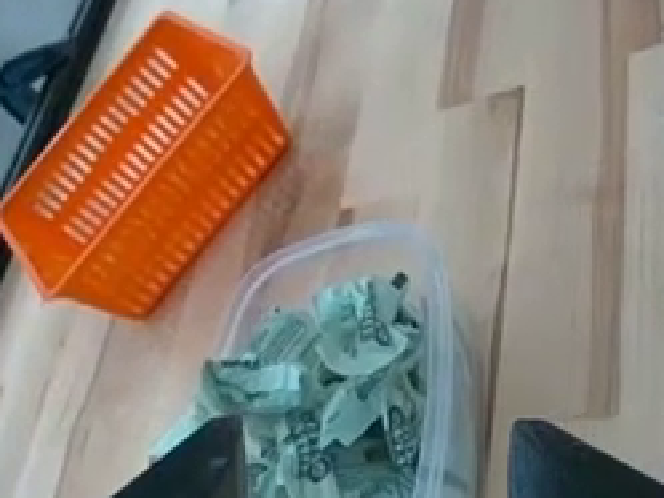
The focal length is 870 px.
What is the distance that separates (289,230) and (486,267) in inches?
4.45

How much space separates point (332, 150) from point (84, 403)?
0.588ft

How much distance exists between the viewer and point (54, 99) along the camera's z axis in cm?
61.7

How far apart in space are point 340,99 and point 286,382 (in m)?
0.19

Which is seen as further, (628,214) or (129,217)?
(129,217)

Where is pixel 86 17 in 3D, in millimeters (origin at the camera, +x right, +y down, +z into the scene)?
(-187, -175, 660)

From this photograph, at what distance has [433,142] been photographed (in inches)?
15.19

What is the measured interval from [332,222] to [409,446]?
0.15 meters

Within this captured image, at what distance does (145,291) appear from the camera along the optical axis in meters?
0.43

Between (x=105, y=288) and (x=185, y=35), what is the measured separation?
0.15 metres

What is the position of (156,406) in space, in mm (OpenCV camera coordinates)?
(-83, 74, 399)

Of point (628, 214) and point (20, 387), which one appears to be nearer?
point (628, 214)

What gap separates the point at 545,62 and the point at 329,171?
0.11 meters

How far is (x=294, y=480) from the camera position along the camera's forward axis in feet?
0.89

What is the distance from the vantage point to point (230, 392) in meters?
0.29

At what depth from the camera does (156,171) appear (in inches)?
15.76

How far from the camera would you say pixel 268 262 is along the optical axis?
0.41 metres

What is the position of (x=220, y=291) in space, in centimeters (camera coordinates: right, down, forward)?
(-5.5, 2.1, 41.7)

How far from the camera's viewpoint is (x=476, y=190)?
0.36 meters

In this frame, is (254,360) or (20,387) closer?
(254,360)

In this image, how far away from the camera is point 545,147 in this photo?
348 millimetres
